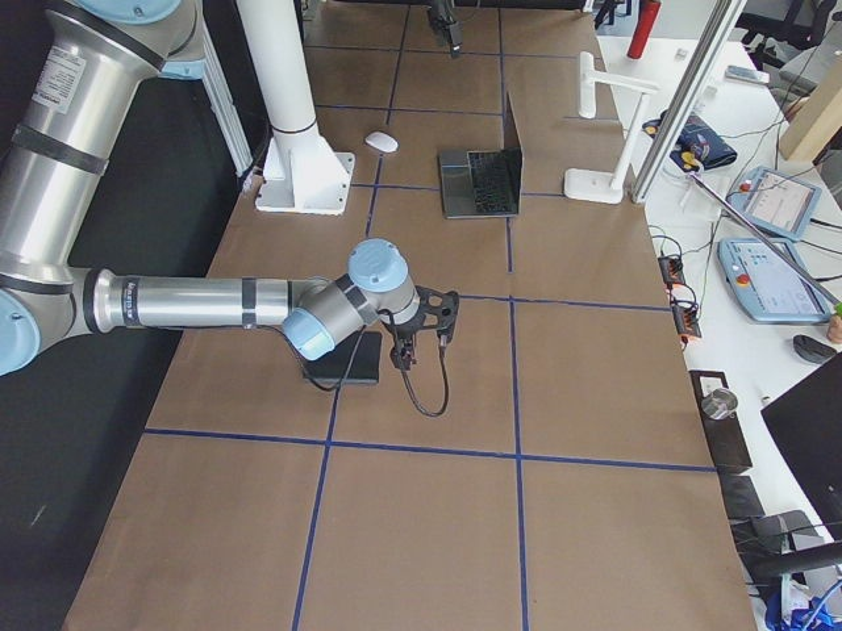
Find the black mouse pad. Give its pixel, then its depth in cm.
(365, 364), 112.7 cm
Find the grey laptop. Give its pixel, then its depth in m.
(488, 182), 1.495 m
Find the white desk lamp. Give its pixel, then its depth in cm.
(579, 186), 145.4 cm
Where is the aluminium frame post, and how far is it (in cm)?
(721, 21), 102.1 cm
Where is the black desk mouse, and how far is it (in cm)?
(808, 349), 124.9 cm
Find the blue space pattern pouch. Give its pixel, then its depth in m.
(697, 146), 1.719 m
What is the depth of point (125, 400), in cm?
113.3
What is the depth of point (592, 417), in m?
1.058
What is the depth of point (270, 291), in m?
0.764
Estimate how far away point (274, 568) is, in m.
0.891
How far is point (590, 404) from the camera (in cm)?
107.8
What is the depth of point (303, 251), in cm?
133.7
